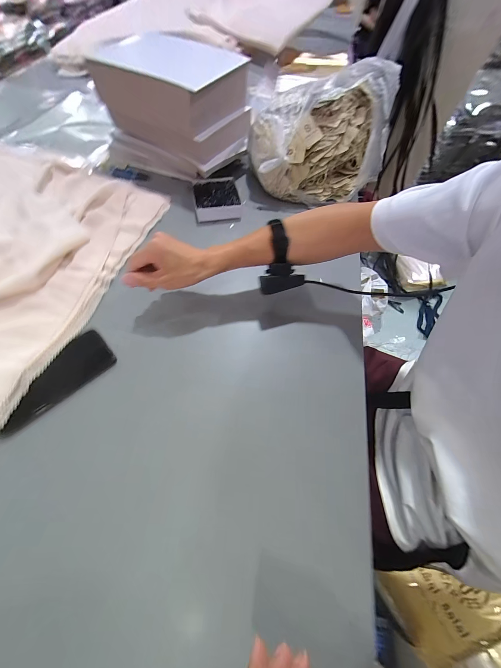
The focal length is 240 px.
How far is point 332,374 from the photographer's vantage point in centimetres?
43.4

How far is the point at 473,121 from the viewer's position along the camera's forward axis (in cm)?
133.6

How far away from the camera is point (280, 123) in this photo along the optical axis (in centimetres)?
50.7

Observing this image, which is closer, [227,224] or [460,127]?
[227,224]

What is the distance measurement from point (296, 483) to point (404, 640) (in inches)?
29.48

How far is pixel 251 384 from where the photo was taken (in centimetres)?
45.0

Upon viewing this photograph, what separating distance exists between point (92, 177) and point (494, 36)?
130.7 cm

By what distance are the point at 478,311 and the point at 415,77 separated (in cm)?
113.3

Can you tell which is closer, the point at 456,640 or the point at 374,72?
the point at 374,72

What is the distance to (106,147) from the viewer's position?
0.615 metres

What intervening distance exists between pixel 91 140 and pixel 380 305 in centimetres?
118.7

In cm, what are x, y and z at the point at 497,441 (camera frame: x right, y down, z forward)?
(26.7, 11.6, 26.2)

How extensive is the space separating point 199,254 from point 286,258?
0.429 ft

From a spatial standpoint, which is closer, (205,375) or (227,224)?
(205,375)

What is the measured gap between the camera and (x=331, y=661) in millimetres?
251

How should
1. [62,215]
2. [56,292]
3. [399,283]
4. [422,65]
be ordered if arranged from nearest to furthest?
[56,292], [62,215], [422,65], [399,283]

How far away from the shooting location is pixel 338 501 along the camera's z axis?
1.189 feet

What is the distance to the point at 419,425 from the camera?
1.176 feet

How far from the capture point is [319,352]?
43.2 centimetres

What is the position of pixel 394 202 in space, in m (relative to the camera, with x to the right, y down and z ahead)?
(0.179, -0.164, 0.301)

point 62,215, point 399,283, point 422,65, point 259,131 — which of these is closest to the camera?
point 62,215

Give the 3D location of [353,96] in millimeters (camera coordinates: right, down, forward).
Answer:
(217, -500, 510)

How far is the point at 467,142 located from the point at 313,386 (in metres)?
1.953
